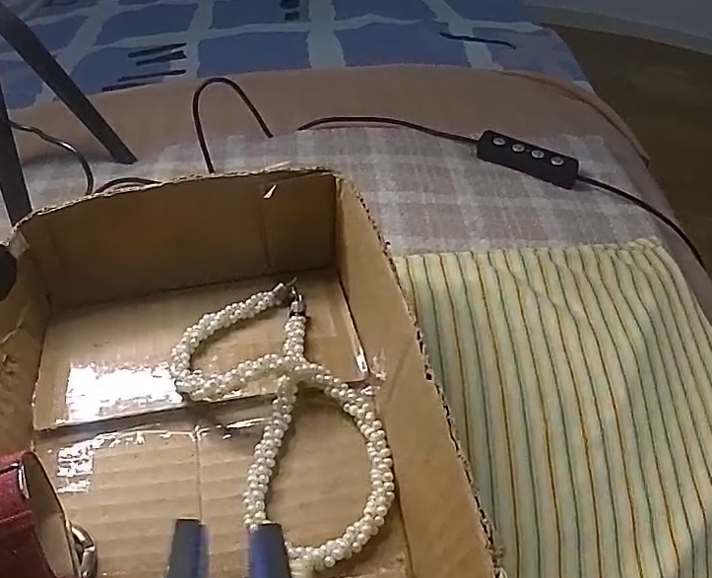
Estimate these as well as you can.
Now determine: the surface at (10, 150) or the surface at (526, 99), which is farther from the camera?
That's the surface at (526, 99).
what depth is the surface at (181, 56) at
58.3 centimetres, roughly.
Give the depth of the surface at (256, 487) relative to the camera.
It's about 22.2 centimetres away.
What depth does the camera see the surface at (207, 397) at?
I'd say 24.7 centimetres.
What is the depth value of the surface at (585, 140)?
42.0 centimetres, roughly.
